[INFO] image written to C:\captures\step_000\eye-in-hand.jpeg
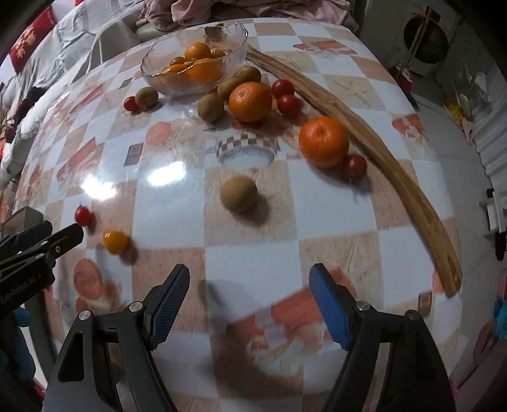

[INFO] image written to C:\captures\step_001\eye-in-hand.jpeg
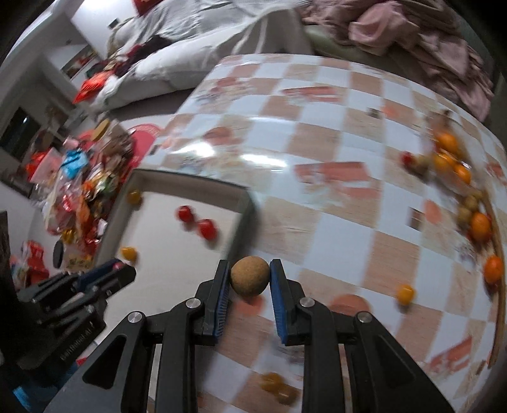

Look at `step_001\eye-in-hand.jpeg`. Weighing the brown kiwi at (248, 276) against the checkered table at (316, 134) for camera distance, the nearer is the brown kiwi.
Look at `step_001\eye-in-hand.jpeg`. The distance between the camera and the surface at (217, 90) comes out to 14 in.
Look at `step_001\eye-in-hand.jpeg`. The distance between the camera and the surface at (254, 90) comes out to 12 in.
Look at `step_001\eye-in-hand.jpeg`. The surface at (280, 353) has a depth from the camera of 6 in.
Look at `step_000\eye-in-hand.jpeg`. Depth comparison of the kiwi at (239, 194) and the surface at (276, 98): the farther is the surface at (276, 98).
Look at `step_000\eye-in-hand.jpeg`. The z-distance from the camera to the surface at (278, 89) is 6 in.
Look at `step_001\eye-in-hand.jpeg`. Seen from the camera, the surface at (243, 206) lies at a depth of 8 in.
